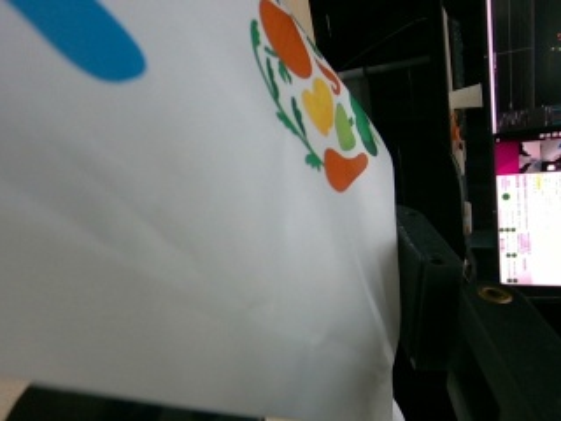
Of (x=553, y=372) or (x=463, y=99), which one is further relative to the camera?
(x=463, y=99)

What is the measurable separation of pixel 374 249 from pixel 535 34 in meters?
3.02

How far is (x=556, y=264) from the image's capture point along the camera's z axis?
2.44 metres

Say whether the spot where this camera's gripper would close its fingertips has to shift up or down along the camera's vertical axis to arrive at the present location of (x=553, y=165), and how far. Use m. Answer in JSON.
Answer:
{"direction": "up", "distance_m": 0.301}

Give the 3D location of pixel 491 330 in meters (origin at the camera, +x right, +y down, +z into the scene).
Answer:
(0.034, 0.019, 0.059)

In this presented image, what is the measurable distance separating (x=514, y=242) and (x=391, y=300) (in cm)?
292.8

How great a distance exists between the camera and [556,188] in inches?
93.64

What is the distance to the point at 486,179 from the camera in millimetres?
2556

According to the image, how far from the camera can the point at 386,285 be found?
84mm

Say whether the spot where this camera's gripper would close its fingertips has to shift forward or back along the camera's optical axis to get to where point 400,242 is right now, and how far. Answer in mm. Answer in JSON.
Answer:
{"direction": "back", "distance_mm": 24}

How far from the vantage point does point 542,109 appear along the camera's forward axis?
2.40 m

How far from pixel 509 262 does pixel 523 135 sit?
87.4cm

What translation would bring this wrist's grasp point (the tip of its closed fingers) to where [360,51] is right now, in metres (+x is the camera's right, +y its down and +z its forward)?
(0.410, -0.851, 1.886)

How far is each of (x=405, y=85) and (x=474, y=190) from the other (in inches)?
38.68

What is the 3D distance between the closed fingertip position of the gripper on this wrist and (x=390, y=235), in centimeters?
2.5

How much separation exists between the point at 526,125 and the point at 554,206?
572 mm

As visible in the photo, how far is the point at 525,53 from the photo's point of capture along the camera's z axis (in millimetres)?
2383

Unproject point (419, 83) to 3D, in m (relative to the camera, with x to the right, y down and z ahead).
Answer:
(0.807, -0.735, 2.144)

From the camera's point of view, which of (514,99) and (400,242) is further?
(514,99)

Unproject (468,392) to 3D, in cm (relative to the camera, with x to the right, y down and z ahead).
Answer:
(3.5, 3.3, 6.7)

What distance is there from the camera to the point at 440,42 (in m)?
2.02

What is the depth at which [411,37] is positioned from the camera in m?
2.12

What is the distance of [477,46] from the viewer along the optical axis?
2.45 metres

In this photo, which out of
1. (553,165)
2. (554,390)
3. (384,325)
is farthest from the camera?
(553,165)

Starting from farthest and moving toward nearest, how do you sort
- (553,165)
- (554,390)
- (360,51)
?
(553,165)
(360,51)
(554,390)

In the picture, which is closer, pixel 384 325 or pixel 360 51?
pixel 384 325

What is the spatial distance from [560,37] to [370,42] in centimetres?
136.0
